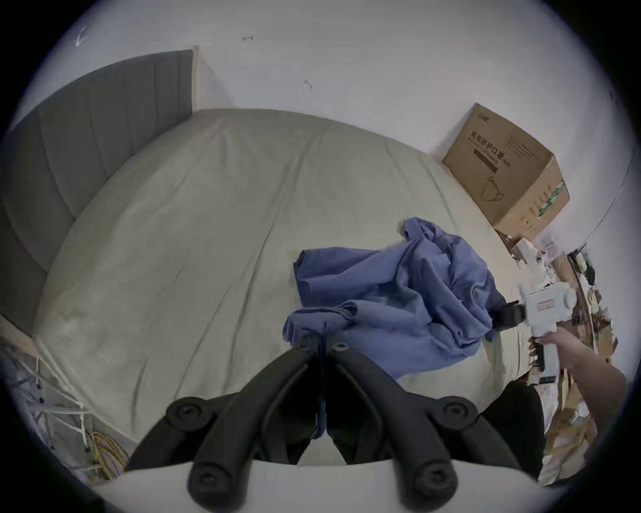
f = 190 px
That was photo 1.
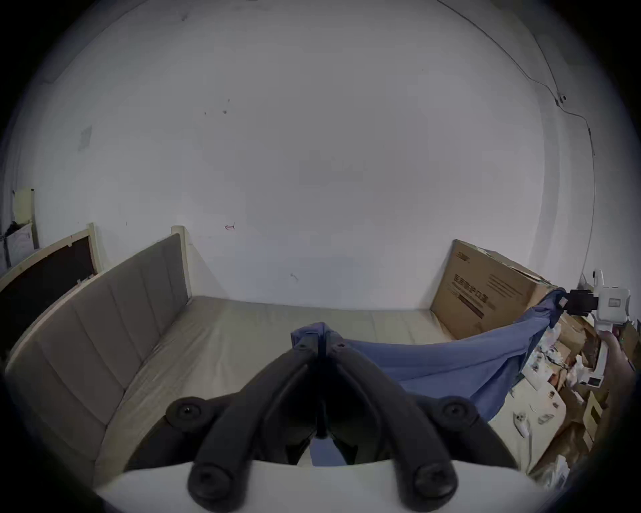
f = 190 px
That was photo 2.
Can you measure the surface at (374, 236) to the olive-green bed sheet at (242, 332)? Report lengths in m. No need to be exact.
0.76 meters.
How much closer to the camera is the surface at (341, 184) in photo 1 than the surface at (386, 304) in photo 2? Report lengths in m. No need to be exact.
0.64 meters.
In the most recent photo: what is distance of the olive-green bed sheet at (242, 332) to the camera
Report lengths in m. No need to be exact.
0.73 meters.
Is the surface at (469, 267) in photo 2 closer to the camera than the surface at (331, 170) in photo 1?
No.
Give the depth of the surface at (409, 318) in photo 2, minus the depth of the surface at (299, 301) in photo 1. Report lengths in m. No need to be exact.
0.77 meters.
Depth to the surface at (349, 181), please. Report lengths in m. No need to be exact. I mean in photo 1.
0.45 meters.
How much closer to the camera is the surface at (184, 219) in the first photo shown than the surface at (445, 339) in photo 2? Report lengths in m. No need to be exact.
0.57 meters.
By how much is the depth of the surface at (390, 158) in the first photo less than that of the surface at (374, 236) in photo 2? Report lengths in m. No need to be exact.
0.27 meters.
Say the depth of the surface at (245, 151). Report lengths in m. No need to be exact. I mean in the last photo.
0.71 meters.
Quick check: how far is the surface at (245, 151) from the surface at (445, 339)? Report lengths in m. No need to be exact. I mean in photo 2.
1.38 meters.
